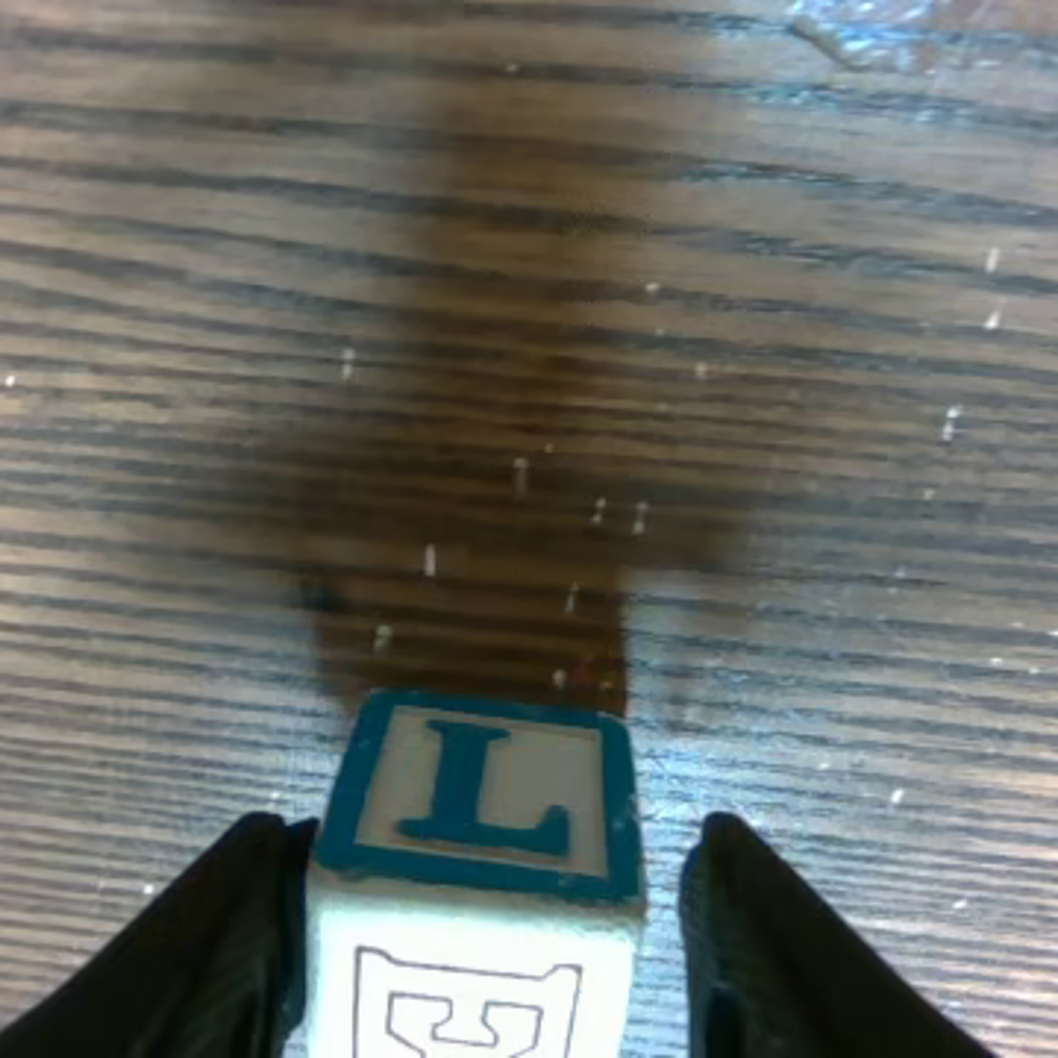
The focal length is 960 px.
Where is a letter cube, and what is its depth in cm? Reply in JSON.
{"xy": [474, 871], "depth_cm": 8.2}
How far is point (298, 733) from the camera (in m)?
0.113
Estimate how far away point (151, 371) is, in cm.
9.8
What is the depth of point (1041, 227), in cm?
8.5
